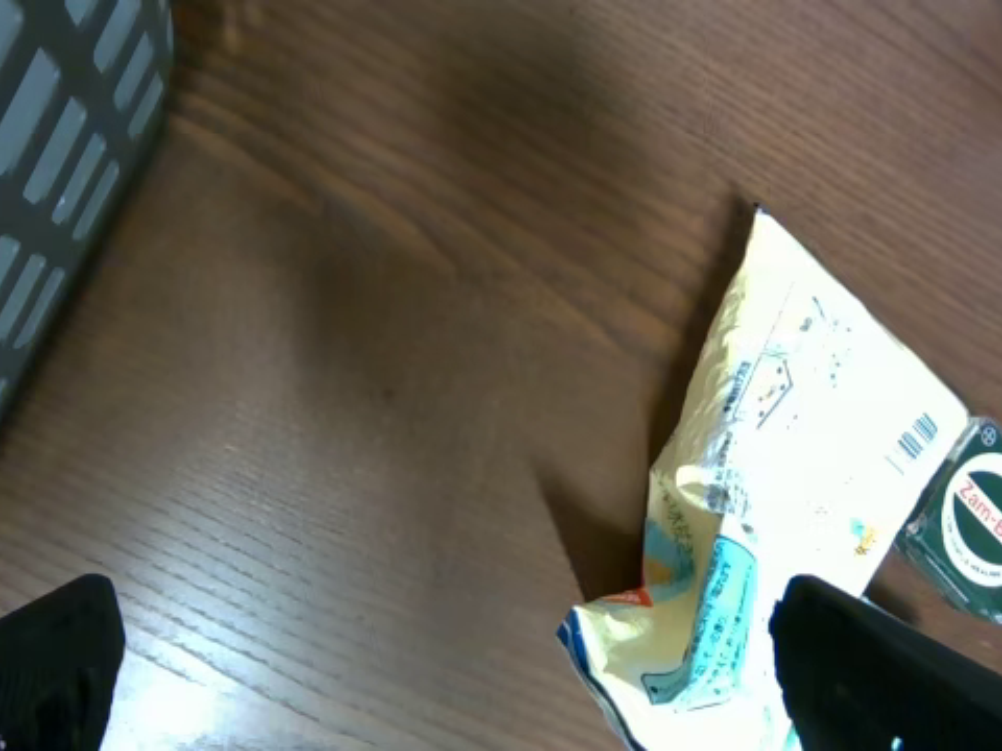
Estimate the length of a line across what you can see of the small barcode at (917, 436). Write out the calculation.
Physical span ≈ 2.4 cm
Edge pixels: (891, 463), (933, 422)
Span in pixels = √((933 − 891)² + (463 − 422)²) = 59 px
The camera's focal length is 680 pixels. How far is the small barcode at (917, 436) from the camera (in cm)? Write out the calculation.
Distance = focal length × physical span ÷ span in pixels = 680 × 2.4 ÷ 59 = 27.7 cm
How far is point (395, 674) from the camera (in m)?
0.262
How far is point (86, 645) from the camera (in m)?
0.089
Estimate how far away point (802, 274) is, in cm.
25.4
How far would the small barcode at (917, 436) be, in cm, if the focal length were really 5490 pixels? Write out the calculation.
Distance = focal length × physical span ÷ span in pixels = 5490 × 2.4 ÷ 59 = 223.3 cm
